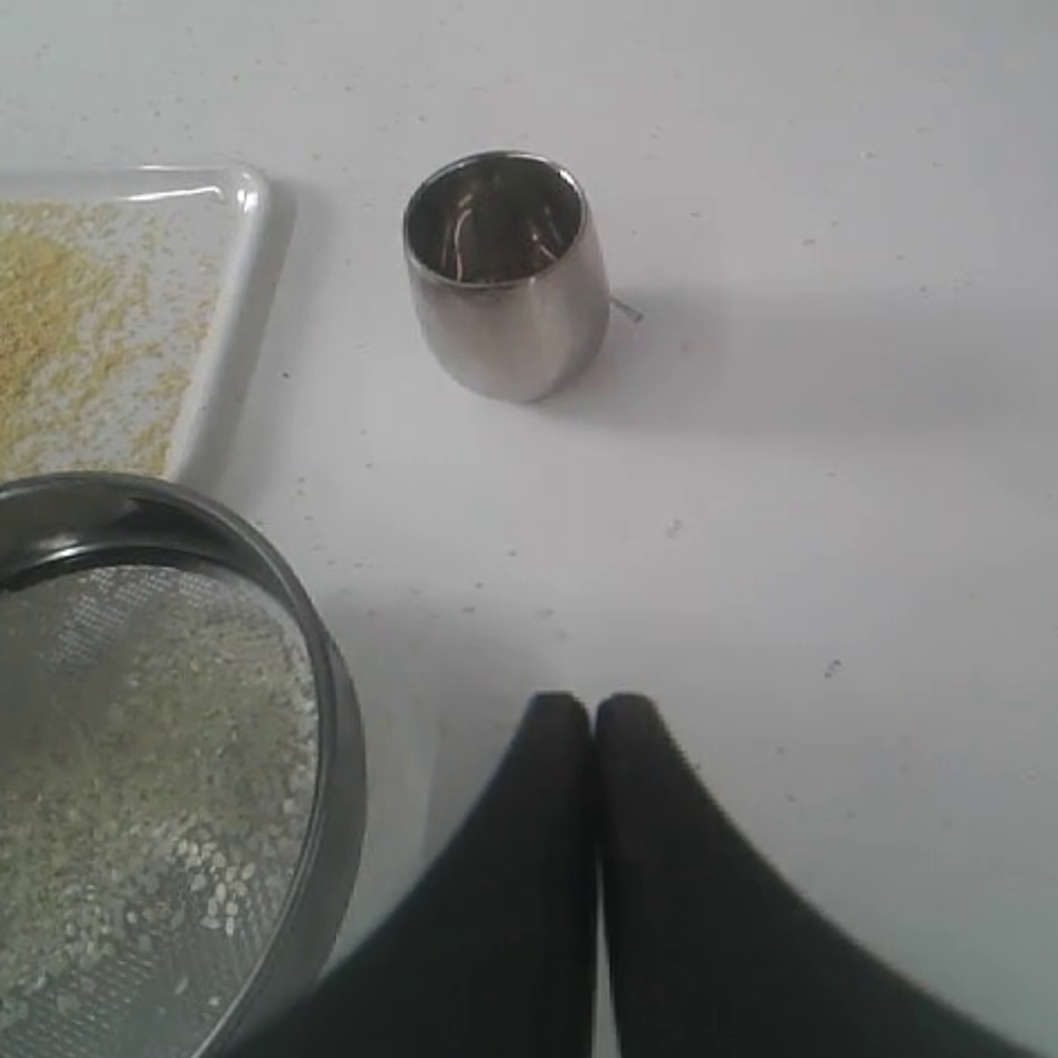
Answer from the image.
### I'm trying to figure out the layout here. Is the cup on the left or the right of the sieve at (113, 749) in the photo?
right

### with the sieve as reference, is the cup up or down in the image
up

### Is the cup skinnier than 1.6 in? (Y/N)
N

